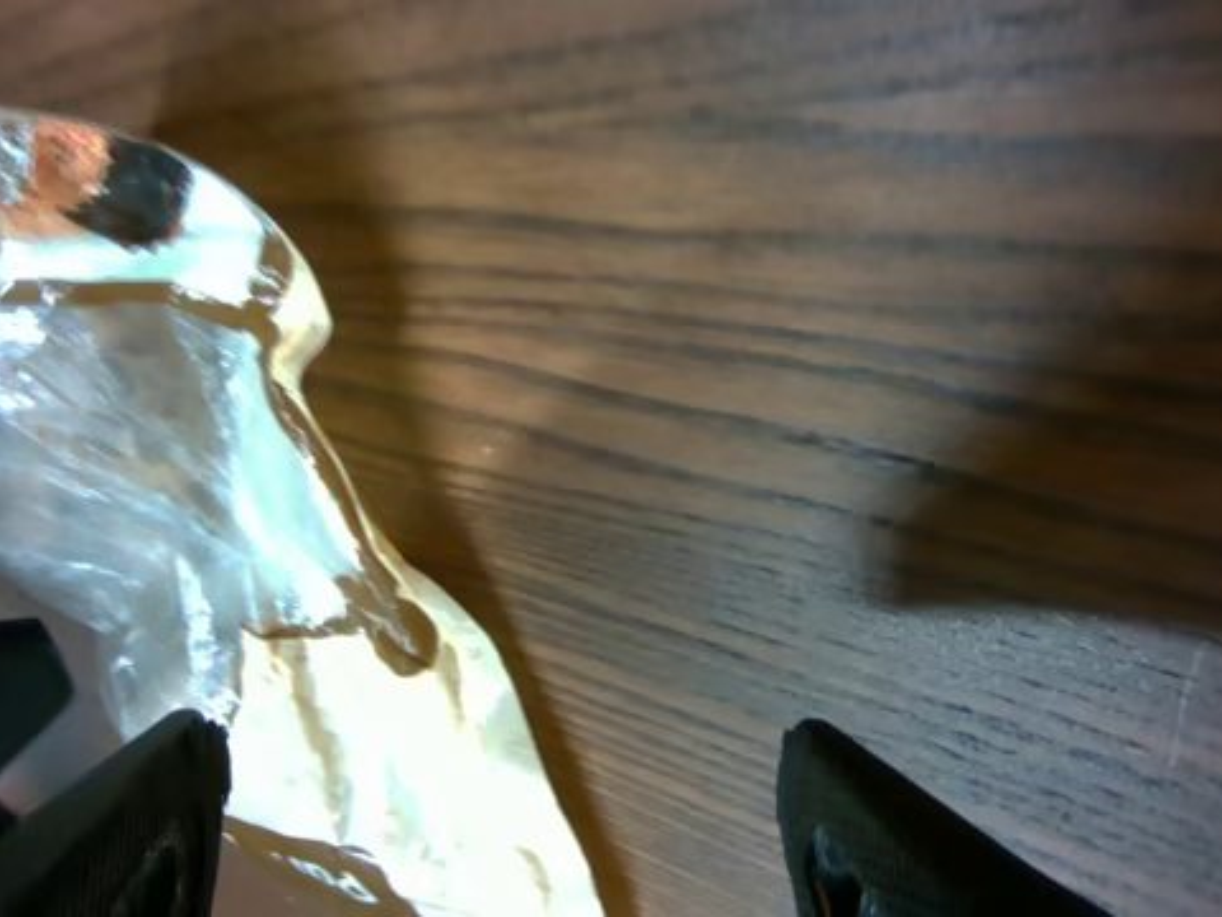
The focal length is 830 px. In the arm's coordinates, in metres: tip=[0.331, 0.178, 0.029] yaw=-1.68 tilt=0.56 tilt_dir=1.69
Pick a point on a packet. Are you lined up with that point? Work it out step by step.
Packet: at (82, 380)
Spot straight below the gripper: (654, 573)
Gap right in the image ≈ -0.082 m
Gap up in the image ≈ 0.023 m
Image right, in the arm's axes = (cos(yaw), sin(yaw)) = (cos(-1.68), sin(-1.68)) = (-0.109, -0.994)
Image up, in the arm's axes = (-sin(yaw), cos(yaw)) = (0.994, -0.109)
Move = gap right × image right + gap up × image up = -0.082 × (-0.109, -0.994) + 0.023 × (0.994, -0.109) = (0.032, 0.079) m
Goal = tip + move = (0.331, 0.178) + (0.032, 0.079) = (0.363, 0.257) m
Distance to move = √(0.032² + 0.079²) = 0.085 m
Lined up (within 0.02 m)? 0.085 ≥ 0.02, so no
